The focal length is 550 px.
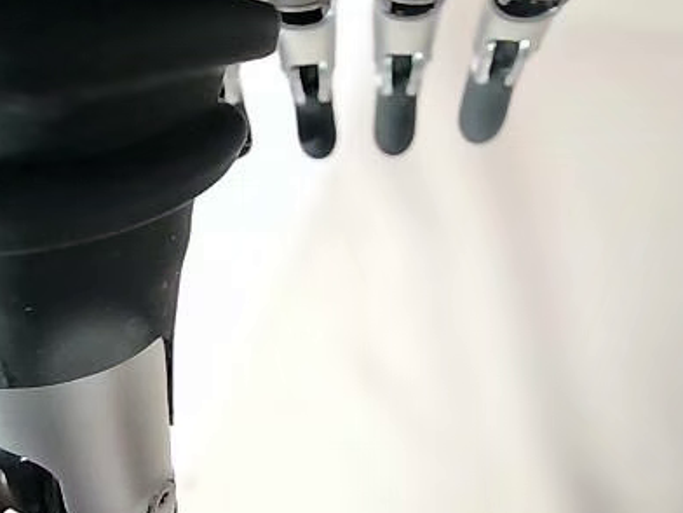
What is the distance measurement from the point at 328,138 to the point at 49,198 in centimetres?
16.8

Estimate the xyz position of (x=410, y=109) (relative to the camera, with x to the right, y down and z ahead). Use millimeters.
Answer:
(25, -55, 210)

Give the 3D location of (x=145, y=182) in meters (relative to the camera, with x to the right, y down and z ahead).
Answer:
(-0.021, -0.008, 0.060)

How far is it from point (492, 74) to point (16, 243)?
159 mm

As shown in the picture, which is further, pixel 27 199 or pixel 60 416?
pixel 60 416

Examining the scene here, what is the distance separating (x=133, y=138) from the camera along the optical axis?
0.193ft

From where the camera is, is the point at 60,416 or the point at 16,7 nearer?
the point at 16,7

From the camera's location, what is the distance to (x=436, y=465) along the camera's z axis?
16.59 inches

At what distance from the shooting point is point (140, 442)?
0.284ft

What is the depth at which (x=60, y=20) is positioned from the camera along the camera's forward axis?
47 mm

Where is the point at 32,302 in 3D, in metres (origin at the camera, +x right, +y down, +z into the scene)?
(-0.037, 0.006, 0.065)

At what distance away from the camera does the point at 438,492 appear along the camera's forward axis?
417 mm

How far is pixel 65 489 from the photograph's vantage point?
0.274 feet

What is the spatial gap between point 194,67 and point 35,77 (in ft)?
0.054

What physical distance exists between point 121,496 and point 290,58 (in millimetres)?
133

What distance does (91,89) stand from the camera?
0.051 meters

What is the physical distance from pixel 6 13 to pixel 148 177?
0.064 ft

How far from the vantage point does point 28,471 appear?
0.263 feet

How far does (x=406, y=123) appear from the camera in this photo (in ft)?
0.707
